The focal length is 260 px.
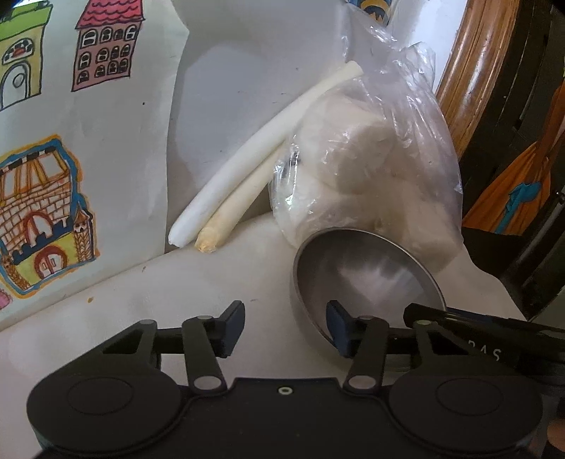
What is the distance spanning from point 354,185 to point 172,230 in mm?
150

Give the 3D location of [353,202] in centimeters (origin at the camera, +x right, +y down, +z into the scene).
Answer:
(5.6, -3.4, 21.0)

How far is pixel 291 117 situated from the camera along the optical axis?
207 millimetres

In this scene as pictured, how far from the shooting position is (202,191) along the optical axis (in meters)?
0.206

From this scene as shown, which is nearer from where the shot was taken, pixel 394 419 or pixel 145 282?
pixel 394 419

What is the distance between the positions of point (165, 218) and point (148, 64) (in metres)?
0.117

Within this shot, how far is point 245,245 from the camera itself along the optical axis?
237mm

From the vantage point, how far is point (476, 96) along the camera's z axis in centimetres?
25.3

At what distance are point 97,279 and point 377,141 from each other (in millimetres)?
236

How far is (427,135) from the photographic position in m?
0.172

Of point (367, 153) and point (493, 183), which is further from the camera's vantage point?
point (493, 183)

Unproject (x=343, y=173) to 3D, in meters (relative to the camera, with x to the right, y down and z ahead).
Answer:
(0.044, -0.052, 0.189)

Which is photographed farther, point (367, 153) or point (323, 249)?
point (323, 249)

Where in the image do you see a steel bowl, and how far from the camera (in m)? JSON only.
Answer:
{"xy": [367, 276], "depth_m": 0.211}

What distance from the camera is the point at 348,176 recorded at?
191 millimetres

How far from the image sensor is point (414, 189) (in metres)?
0.197

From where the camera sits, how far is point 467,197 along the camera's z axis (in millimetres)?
551

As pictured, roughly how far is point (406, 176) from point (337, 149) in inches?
2.49
